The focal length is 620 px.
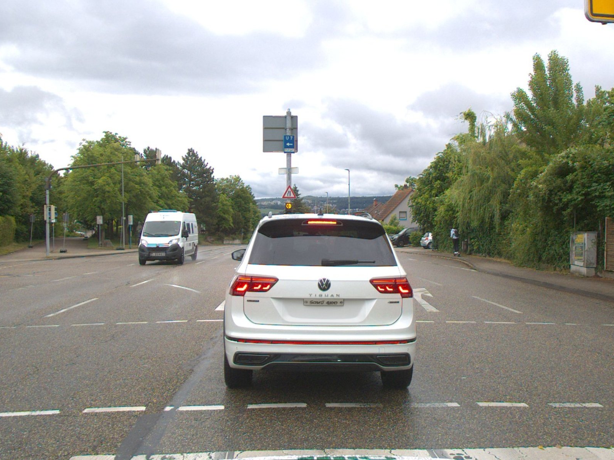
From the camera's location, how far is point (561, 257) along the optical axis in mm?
22807

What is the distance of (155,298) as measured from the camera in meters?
14.3

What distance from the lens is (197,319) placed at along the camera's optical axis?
10.9m

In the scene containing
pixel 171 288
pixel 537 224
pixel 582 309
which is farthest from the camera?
pixel 537 224

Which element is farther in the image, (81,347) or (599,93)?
(599,93)

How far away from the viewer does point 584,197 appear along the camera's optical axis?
63.6ft

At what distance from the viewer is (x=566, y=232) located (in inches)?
869

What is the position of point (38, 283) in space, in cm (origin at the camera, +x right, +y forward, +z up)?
(-848, 1966, -161)

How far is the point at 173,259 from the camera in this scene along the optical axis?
29.9 meters

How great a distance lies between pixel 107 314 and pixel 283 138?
78.8 feet

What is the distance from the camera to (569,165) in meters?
20.7

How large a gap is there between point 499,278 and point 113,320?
14.1 meters

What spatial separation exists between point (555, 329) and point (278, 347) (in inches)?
250

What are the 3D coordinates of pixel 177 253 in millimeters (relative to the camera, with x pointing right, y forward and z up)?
(-6177, 29654, -1052)

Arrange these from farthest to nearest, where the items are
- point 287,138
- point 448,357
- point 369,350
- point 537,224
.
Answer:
point 287,138 > point 537,224 > point 448,357 > point 369,350

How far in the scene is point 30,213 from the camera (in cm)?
5929

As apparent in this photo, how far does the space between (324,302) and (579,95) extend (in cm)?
2139

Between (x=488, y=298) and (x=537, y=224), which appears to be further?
(x=537, y=224)

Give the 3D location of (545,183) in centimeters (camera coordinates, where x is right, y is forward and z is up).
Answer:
(787, 2034, 147)

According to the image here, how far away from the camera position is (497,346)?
8315mm

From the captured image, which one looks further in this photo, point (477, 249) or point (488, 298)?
point (477, 249)

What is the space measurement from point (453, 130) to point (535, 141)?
53.7ft

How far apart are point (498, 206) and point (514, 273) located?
932 centimetres
